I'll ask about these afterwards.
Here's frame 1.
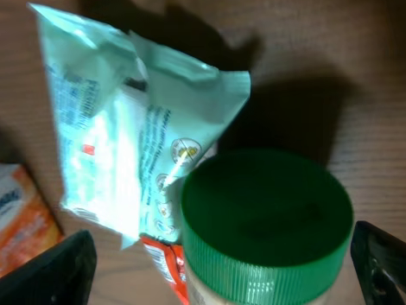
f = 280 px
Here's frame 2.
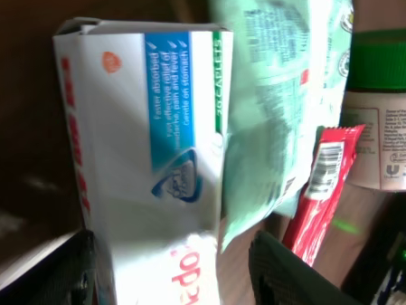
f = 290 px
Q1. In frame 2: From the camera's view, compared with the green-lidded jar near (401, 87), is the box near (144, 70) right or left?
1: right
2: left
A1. 2

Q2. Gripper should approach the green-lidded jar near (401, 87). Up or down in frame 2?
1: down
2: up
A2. 2

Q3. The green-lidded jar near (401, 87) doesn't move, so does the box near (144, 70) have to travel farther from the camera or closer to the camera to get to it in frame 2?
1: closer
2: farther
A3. 2

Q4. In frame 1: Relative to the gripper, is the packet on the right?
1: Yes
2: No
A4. 2

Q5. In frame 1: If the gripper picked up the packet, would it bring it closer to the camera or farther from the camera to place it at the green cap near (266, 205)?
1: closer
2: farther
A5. 1

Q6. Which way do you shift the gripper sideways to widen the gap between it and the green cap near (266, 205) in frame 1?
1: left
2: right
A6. 1

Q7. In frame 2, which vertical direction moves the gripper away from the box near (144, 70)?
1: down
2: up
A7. 1

